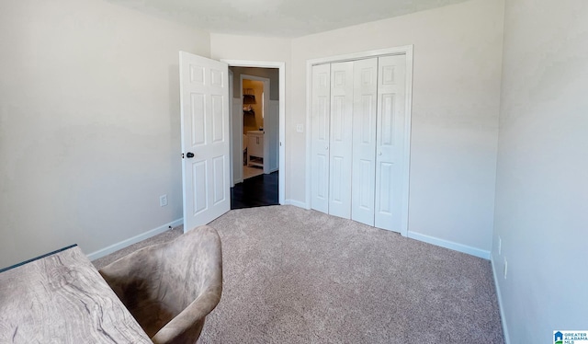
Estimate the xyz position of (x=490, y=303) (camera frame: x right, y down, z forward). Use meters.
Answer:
(1.39, 0.93, 2.14)

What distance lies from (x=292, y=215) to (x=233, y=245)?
3.69 ft

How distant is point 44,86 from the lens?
236 cm

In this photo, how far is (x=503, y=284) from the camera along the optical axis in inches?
79.4

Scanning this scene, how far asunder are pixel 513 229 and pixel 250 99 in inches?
309

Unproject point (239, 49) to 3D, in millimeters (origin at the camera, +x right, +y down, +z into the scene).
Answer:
(-720, -1614, 3992)

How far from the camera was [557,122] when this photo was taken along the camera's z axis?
1.17 metres

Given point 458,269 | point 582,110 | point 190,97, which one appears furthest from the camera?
point 190,97

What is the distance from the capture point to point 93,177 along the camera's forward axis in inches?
109

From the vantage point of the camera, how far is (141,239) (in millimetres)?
3240

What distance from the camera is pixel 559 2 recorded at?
48.2 inches

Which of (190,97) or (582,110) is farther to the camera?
(190,97)

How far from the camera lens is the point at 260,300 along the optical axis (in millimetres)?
2162

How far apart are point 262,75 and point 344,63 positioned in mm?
2877

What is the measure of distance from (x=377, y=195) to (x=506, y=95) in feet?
5.48

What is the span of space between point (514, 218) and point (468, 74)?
61.5 inches

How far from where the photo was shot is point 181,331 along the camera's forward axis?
908 millimetres

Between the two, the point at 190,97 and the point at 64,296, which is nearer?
the point at 64,296

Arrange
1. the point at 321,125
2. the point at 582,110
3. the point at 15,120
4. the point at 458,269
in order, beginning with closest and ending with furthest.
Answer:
the point at 582,110, the point at 15,120, the point at 458,269, the point at 321,125

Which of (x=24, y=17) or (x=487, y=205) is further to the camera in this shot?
(x=487, y=205)

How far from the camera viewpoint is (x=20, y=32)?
2.21 metres

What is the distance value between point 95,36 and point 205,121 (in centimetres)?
128

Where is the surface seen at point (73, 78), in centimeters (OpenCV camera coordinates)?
(-185, -78, 254)
